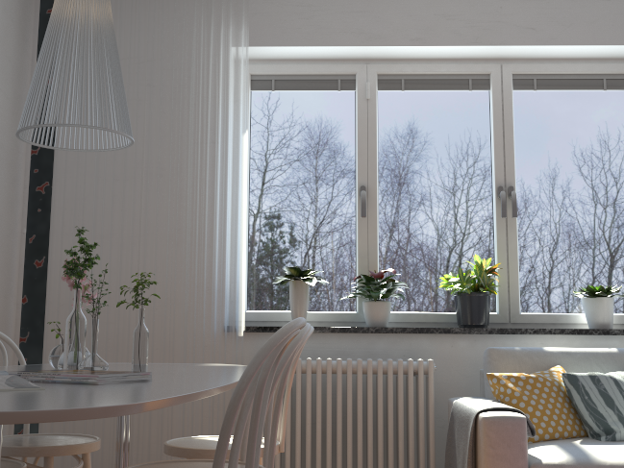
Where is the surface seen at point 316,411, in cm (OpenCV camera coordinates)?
(2, 86, 415)

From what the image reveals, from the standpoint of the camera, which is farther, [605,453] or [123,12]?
[123,12]

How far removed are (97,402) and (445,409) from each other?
127 inches

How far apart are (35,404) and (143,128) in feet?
10.9

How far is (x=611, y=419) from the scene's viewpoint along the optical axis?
3615mm

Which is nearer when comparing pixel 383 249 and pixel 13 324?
pixel 13 324

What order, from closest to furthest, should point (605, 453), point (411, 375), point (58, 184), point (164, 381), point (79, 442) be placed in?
1. point (164, 381)
2. point (79, 442)
3. point (605, 453)
4. point (411, 375)
5. point (58, 184)

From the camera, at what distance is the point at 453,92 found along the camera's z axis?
15.8 ft

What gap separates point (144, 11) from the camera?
455cm

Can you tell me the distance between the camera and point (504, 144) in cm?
475

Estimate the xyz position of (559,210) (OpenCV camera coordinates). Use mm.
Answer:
(1363, -129, 4732)

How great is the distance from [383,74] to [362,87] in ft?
0.48

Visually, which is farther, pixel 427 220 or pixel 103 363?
pixel 427 220

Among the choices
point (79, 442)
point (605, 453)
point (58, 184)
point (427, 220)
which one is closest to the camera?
point (79, 442)

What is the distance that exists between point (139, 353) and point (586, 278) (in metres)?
2.99

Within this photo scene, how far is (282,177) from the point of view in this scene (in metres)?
4.78

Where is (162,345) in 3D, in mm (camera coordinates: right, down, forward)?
(-766, 568, 4366)

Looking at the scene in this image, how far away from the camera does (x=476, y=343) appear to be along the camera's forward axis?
4402 millimetres

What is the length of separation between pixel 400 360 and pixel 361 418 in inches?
13.1

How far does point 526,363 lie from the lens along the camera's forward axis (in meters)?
4.03

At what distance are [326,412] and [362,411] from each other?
7.3 inches

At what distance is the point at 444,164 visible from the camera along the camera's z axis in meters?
4.78

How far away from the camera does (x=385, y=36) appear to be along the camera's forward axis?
15.1 feet
